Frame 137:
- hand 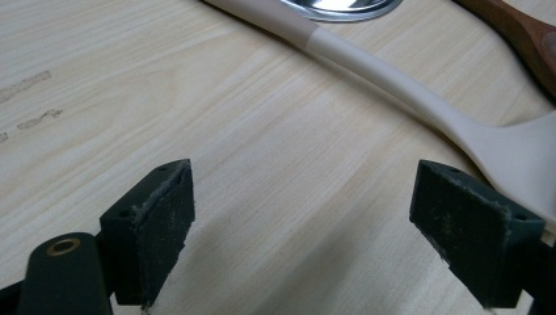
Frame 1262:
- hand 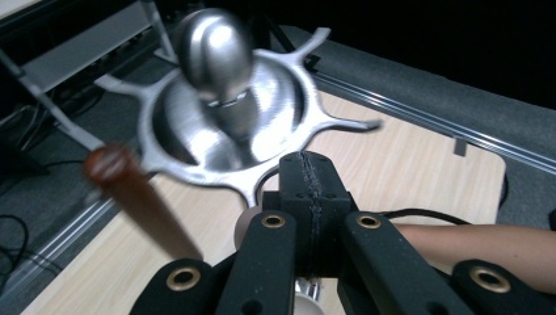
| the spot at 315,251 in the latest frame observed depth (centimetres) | 8.2 |
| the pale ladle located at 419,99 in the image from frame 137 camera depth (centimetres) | 15.1 |
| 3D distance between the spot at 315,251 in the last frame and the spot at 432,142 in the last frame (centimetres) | 60.6 |
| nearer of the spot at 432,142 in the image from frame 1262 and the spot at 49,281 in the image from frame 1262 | spot at 432,142 in the image from frame 1262 |
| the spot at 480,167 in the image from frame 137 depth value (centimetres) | 14.3 |
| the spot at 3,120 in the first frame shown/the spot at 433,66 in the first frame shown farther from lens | spot at 433,66 in the first frame shown |
